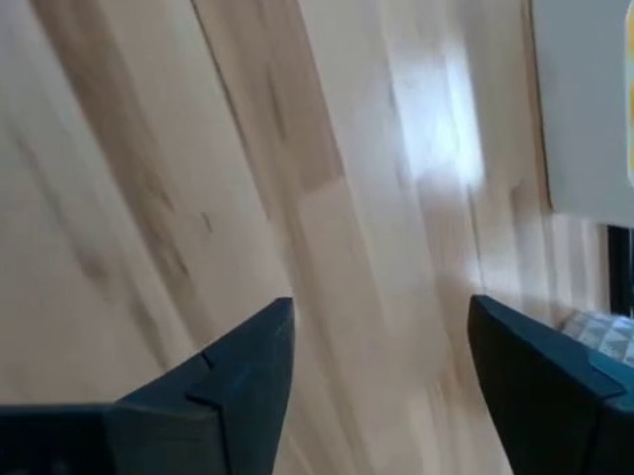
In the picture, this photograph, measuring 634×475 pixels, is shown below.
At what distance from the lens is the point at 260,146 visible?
0.546 feet

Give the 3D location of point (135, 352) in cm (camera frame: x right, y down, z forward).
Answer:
(-5.9, 3.8, 14.6)

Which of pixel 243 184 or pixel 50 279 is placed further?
pixel 243 184

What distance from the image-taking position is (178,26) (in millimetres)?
142

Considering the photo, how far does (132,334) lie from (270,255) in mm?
57

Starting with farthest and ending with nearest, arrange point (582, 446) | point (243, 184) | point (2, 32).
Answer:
1. point (243, 184)
2. point (2, 32)
3. point (582, 446)

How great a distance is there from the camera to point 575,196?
0.31 meters

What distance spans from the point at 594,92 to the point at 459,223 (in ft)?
0.42

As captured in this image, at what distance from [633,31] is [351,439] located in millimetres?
387

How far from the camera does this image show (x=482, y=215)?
272mm

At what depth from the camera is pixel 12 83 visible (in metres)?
0.12

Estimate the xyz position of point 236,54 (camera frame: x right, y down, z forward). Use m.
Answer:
(-0.028, -0.065, 0.156)

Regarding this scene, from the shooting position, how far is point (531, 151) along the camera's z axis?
0.30 m

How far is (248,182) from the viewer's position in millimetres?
165

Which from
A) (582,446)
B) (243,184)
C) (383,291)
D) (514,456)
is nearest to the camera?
(582,446)

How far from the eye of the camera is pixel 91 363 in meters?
0.14

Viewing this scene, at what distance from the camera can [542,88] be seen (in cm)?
29.4

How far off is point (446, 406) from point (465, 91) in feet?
0.64

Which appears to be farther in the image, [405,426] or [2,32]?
[405,426]

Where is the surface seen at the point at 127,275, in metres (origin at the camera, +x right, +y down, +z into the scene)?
(-0.060, 0.012, 0.142)

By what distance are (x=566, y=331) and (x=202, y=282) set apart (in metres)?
0.34

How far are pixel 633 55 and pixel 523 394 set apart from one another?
401 mm

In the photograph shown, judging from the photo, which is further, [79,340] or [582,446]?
[79,340]
